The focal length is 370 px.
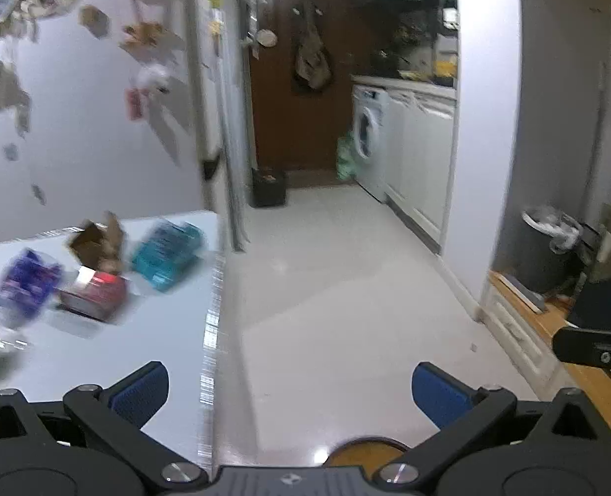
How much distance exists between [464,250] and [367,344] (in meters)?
0.626

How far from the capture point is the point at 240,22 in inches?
95.28

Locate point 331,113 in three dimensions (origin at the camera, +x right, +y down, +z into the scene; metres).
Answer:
(0.233, -1.172, 3.063)

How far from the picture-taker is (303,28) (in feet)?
8.843

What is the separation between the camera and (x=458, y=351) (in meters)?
1.309

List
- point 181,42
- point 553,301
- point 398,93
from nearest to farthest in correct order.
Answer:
point 181,42, point 553,301, point 398,93

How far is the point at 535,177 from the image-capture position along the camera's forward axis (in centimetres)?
116.0

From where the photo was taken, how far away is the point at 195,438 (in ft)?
0.763

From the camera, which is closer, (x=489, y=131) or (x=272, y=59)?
(x=489, y=131)

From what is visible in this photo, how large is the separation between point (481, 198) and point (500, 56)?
57.8 centimetres

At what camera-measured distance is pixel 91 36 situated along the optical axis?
0.826 meters

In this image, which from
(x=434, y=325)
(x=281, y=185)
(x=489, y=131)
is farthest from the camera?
(x=281, y=185)

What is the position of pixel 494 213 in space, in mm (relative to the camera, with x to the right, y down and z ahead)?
(728, -145, 1288)

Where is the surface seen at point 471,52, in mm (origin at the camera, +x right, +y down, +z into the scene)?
(680, -810, 1249)

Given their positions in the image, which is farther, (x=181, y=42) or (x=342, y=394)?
(x=342, y=394)

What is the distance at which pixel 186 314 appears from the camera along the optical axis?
365 mm

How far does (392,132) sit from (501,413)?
2370 mm

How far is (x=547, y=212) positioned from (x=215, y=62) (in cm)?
138.1

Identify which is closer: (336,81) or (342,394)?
(342,394)

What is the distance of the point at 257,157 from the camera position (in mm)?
3099

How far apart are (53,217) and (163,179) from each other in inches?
17.03

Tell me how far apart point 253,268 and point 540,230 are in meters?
1.354

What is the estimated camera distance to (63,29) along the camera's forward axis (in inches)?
31.08
